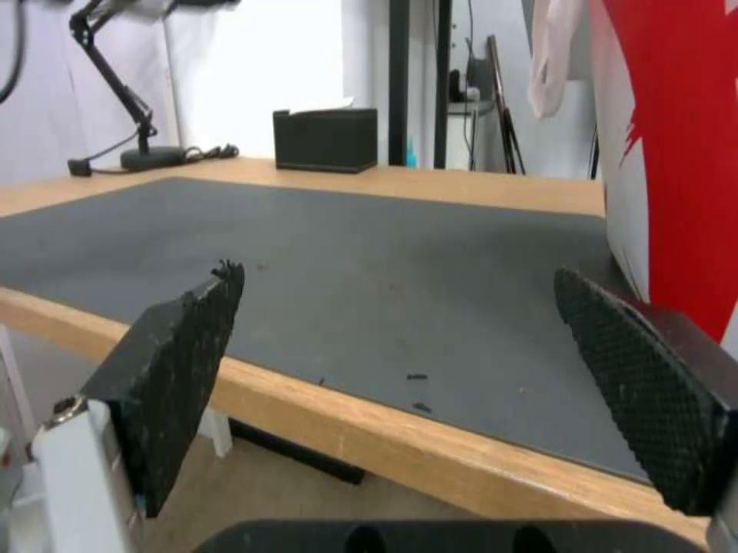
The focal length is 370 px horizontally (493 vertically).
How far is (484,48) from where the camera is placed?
109.94 inches

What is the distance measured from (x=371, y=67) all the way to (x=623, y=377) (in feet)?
3.388

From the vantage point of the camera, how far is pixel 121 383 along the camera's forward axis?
3.01 inches

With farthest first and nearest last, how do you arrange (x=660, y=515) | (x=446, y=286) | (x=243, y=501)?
(x=243, y=501), (x=446, y=286), (x=660, y=515)

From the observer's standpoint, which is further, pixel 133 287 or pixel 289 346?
pixel 133 287

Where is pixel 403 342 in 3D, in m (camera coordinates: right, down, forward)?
(0.025, 0.035, 0.282)

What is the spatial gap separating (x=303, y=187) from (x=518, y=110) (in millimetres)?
2656

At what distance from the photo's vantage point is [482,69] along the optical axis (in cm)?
242.7

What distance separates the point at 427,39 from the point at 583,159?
2010 mm

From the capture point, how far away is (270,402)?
249 millimetres

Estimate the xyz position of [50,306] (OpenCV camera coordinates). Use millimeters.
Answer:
(-308, 19, 358)

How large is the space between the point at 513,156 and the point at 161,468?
9.819 feet

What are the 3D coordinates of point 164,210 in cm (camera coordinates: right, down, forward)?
(-32.1, -8.3, 58.1)

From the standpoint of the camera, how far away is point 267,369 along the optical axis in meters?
0.262

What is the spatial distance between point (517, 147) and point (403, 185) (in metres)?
2.369

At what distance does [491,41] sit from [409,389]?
9.335 feet

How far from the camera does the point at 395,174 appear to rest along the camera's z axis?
775 millimetres

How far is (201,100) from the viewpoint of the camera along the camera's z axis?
1.035 metres

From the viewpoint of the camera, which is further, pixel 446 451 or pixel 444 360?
pixel 444 360

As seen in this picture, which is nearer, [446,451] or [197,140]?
[446,451]

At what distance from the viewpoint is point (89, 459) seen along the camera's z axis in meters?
0.066

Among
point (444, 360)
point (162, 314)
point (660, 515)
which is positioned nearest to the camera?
point (162, 314)

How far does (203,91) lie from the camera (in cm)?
102.3
